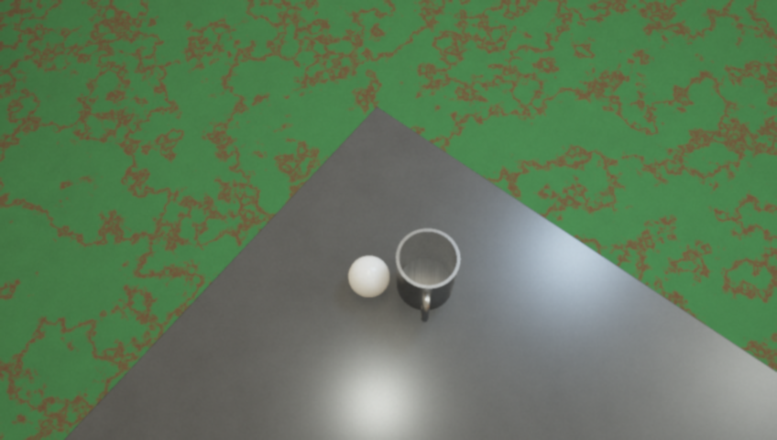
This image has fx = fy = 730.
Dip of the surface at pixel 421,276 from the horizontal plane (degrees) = 0
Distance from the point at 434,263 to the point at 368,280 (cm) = 11.3
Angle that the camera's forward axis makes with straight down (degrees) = 25
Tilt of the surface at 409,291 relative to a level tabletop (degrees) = 89
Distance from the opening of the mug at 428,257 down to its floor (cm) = 9.2
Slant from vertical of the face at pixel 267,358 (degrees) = 90
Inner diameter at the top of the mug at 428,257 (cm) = 7.6
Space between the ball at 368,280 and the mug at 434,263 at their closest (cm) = 1.0
